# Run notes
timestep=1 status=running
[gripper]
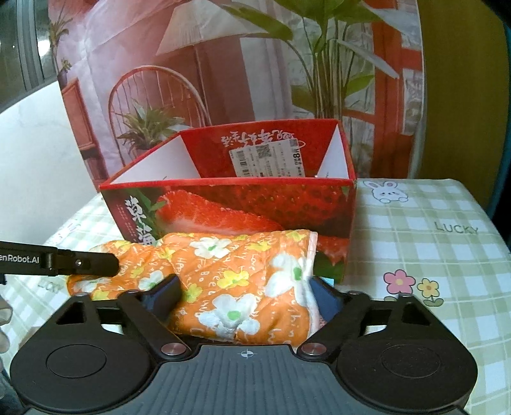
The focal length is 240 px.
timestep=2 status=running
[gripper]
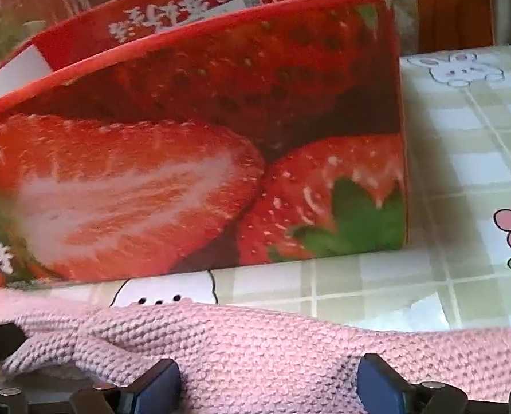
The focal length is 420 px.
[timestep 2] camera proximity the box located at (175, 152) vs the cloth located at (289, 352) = cloth
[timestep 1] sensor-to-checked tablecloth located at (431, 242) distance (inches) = 10.1
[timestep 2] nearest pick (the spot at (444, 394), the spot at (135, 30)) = spot at (444, 394)
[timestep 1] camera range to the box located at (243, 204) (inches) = 8.6
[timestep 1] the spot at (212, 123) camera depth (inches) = 21.8
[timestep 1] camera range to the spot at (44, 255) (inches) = 4.5
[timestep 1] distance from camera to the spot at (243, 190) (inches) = 8.2
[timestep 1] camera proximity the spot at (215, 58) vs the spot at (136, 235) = spot at (136, 235)
